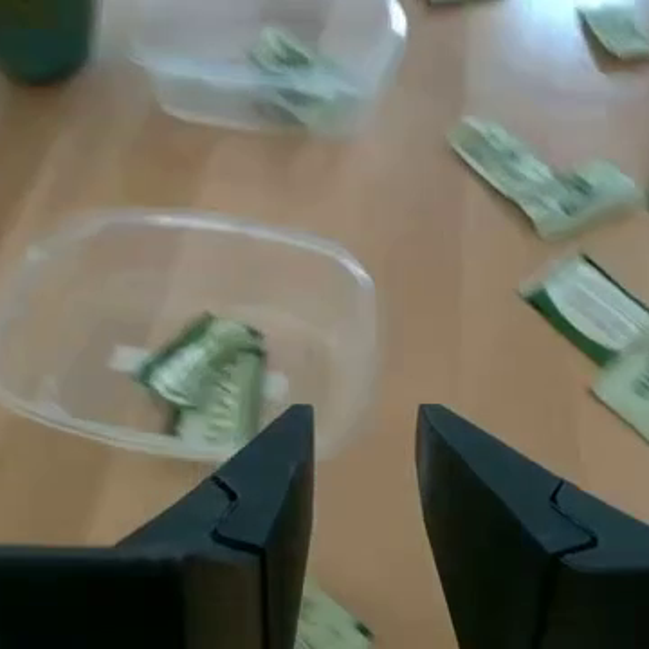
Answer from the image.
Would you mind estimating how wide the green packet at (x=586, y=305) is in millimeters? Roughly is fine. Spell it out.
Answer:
fifty millimetres
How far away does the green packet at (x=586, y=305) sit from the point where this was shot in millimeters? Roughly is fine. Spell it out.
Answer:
two hundred sixty-eight millimetres
